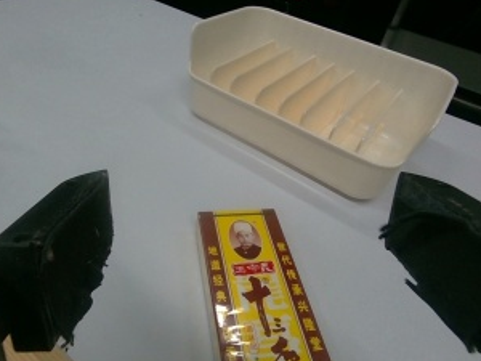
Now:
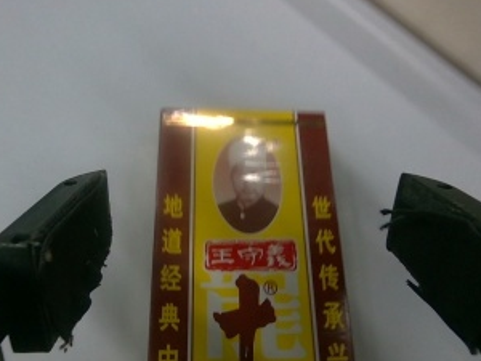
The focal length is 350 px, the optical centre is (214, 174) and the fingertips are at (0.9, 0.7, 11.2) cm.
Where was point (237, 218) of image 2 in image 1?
[243, 253]
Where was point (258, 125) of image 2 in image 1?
[244, 215]
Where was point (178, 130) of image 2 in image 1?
[208, 219]
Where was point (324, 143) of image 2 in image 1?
[276, 220]
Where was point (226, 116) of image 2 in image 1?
[229, 212]
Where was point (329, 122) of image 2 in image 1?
[277, 213]
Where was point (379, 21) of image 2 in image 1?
[292, 173]
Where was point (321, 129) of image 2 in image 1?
[274, 214]
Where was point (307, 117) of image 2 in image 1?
[266, 211]
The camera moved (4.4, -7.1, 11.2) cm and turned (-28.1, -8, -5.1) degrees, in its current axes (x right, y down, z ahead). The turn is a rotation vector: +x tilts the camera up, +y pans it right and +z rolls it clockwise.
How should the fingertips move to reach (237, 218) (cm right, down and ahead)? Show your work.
Match in image 1: (243, 253)
Lens distortion: small
Without the rotation = (243, 253) rotated by (28.1, 8, 5.1) degrees = (295, 82)
Parallax in y = 82 - 218 = -136 px
Pixels from centre = 82 - 174 = -92 px
Depth = (focal length * move down - pixels from centre * move ahead) / parallax = (350 * (-7.1) - (-92) * 11.2) / (-136) = (-2485 - (-1030.4)) / (-136) = -1454.6 / (-136) = 10.7 cm
Right of the camera = (x - centre x) * depth / focal length = (237 - 214) * 10.7 / 350 = 0.7 cm
Down from the camera = (y - centre y) * depth / focal length = (218 - 174) * 10.7 / 350 = 1.3 cm
Offset = (right, down, depth) - fingertips = (0.7, 1.3, 10.7) - (0.9, 0.7, 11.2) = (-0.2, 0.6, -0.5) cm
Between the fingers? yes
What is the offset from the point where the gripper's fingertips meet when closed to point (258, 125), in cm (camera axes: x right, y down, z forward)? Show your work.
Match in image 1: (244, 215)
Lens distortion: small
Without the rotation = (244, 215) rotated by (28.1, 8, 5.1) degrees = (303, 41)
Parallax in y = 41 - 125 = -84 px
Pixels from centre = 41 - 174 = -133 px
Depth = (focal length * move down - pixels from centre * move ahead) / parallax = (350 * (-7.1) - (-133) * 11.2) / (-84) = (-2485 - (-1489.6)) / (-84) = -995.4 / (-84) = 11.8 cm
Right of the camera = (x - centre x) * depth / focal length = (258 - 214) * 11.8 / 350 = 1.5 cm
Down from the camera = (y - centre y) * depth / focal length = (125 - 174) * 11.8 / 350 = -1.7 cm
Offset = (right, down, depth) - fingertips = (1.5, -1.7, 11.8) - (0.9, 0.7, 11.2) = (0.6, -2.4, 0.6) cm
Between the fingers? no
